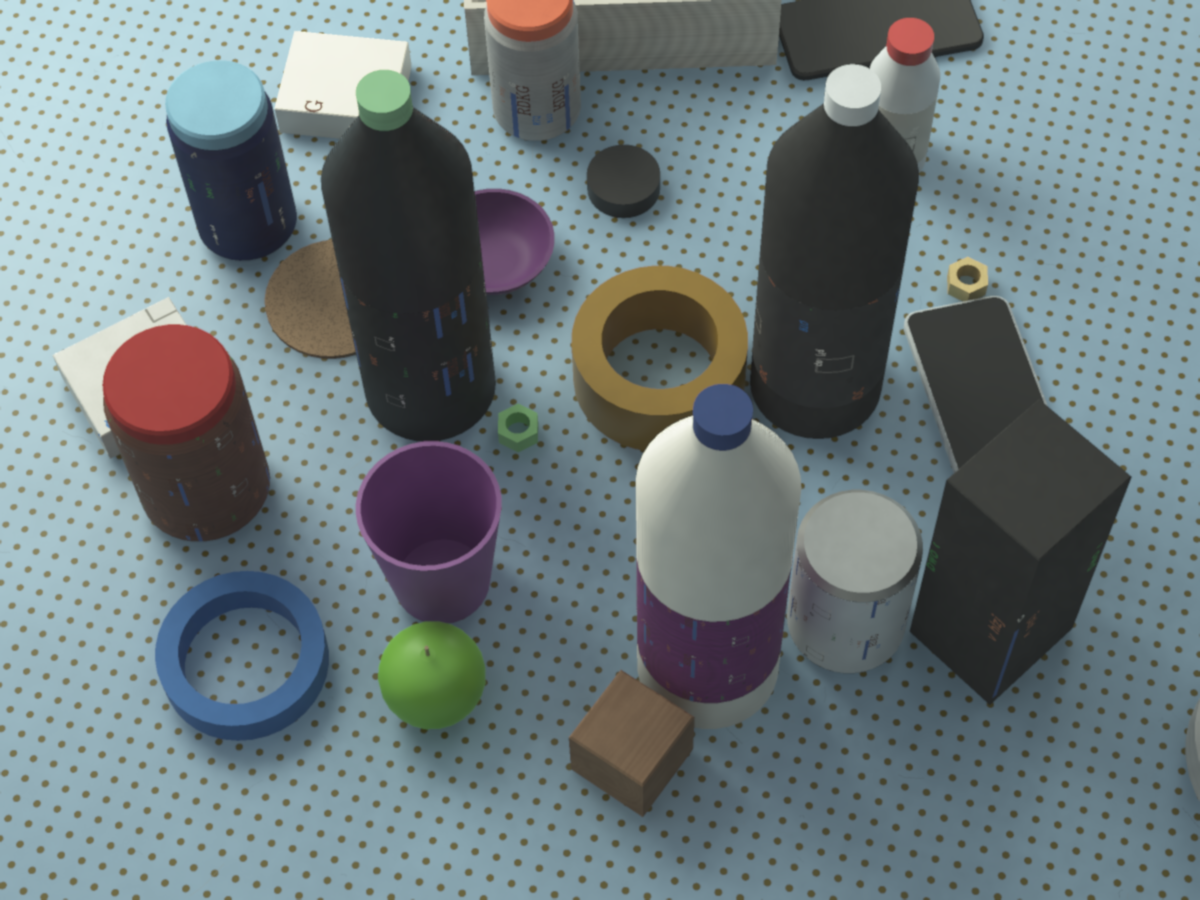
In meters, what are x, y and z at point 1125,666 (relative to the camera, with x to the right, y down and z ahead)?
(0.325, 0.134, 1.390)

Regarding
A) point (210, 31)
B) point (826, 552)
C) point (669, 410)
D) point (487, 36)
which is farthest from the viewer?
point (210, 31)

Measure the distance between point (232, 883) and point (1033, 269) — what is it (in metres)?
0.672

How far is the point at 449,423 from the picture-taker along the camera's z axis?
146.2 centimetres

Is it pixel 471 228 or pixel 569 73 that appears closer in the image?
pixel 471 228

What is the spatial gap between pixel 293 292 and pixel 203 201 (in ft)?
0.293

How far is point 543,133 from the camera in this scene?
1583 mm

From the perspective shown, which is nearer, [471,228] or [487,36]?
[471,228]

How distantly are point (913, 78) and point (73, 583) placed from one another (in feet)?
2.094

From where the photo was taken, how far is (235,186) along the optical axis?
57.88 inches

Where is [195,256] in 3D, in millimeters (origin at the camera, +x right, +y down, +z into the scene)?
(-280, -134, 1553)

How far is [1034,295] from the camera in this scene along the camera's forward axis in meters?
1.525

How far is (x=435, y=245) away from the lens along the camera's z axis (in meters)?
1.291

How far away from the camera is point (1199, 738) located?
1.330 metres

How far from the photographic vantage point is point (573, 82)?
1.559 m

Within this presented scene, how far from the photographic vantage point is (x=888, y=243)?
1.293 m

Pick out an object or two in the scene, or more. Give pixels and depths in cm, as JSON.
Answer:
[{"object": "nut", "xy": [518, 417], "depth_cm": 147.7}]

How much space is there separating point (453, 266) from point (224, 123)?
21.5 centimetres
